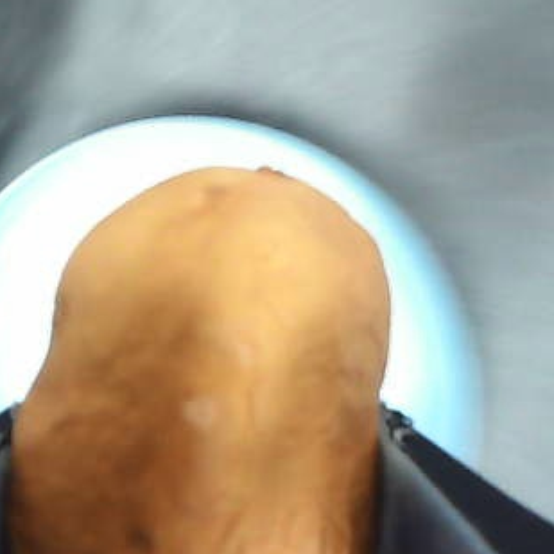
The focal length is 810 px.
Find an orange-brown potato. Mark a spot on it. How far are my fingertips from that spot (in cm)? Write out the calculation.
Where the fingertips would meet: pixel (196, 426), depth ≈ 13.4 cm
Orange-brown potato: pixel (196, 434), depth ≈ 9.6 cm
Ahead = object depth − fingertip depth = 9.6 − 13.4 = -3.8 cm
Right of the fingertips ≈ 0.0 cm
Down from the fingertips ≈ -0.6 cm
Distance = √(ahead² + right² + down²) = √((-3.8)² + 0.0² + (-0.6)²) = 3.8 cm
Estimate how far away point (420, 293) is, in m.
0.285
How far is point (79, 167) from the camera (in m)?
0.295
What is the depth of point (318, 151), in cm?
27.7
